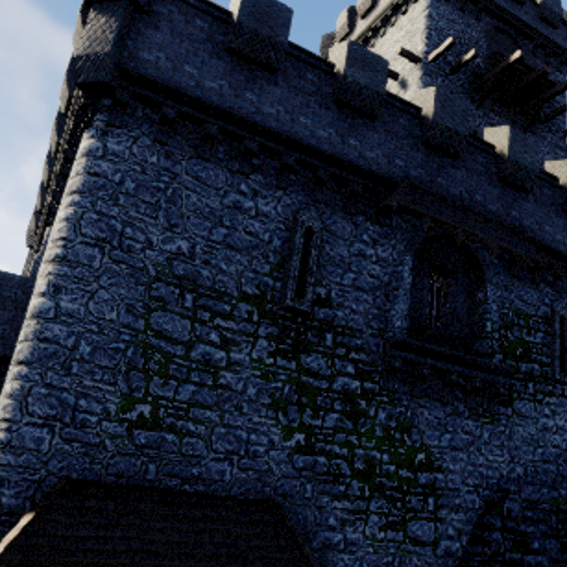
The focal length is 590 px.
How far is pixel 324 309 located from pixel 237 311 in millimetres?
2251

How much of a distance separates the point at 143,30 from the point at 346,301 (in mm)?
7883

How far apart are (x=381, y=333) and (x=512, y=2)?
23463 mm

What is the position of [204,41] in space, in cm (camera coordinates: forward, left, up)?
(1457, 182, 582)

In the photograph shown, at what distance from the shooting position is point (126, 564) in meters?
10.9

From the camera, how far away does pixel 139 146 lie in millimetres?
13705

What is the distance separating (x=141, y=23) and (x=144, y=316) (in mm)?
6705

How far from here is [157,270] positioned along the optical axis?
13.2 m

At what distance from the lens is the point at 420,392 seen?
15.0m

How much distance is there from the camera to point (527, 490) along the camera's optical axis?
15799mm

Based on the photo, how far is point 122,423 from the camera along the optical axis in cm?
1222

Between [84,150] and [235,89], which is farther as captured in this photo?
[235,89]

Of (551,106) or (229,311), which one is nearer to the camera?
(229,311)

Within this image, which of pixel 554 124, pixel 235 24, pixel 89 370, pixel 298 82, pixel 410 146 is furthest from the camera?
pixel 554 124

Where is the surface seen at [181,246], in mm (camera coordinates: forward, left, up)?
(13572, 2172, 833)

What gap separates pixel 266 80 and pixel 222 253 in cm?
469

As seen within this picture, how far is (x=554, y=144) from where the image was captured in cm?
2912

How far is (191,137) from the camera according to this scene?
1429 cm

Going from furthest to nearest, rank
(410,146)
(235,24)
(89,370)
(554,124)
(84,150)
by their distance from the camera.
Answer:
1. (554,124)
2. (410,146)
3. (235,24)
4. (84,150)
5. (89,370)

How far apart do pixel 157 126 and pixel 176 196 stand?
1667 millimetres

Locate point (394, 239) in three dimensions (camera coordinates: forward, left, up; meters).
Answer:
(16.12, -3.12, 1.24)

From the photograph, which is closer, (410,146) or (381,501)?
(381,501)

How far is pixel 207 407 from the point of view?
42.6ft
